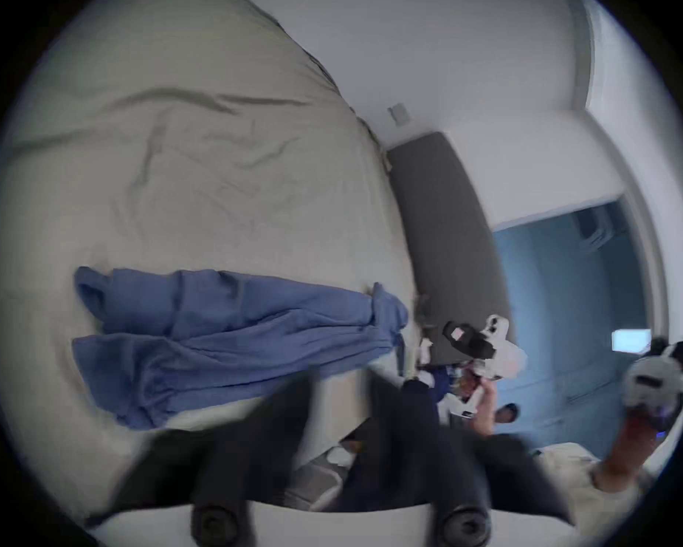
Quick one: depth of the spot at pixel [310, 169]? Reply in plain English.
The camera is separated from the spot at pixel [310, 169] by 422 mm.

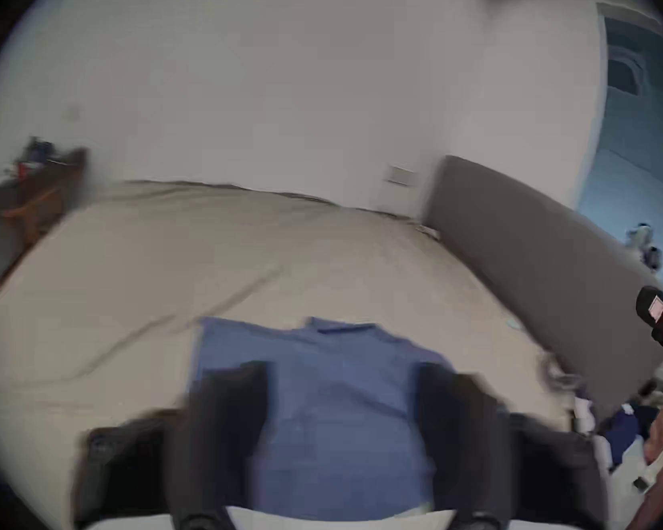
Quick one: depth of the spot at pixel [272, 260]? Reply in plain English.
The camera is separated from the spot at pixel [272, 260] by 697 mm.

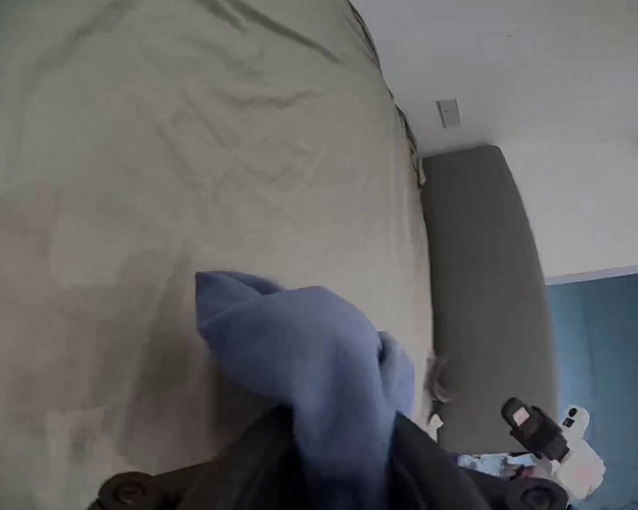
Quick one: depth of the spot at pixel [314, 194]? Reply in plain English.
The camera is separated from the spot at pixel [314, 194] by 333 mm.

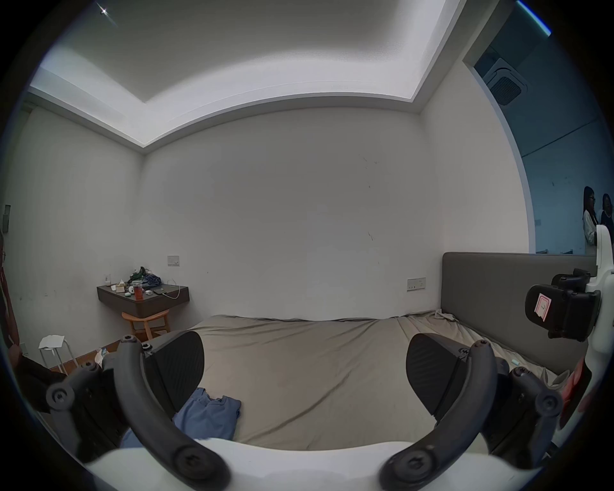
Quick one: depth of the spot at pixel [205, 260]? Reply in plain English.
The camera is separated from the spot at pixel [205, 260] by 1435 mm.

